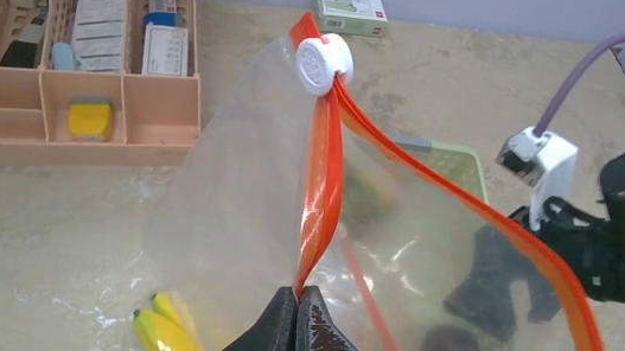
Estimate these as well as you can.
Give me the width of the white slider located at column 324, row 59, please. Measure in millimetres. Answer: 15 millimetres
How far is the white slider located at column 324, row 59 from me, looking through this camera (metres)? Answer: 0.12 metres
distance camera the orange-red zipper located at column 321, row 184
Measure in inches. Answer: 5 inches
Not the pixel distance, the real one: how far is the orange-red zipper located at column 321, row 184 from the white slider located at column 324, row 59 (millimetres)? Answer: 33 millimetres
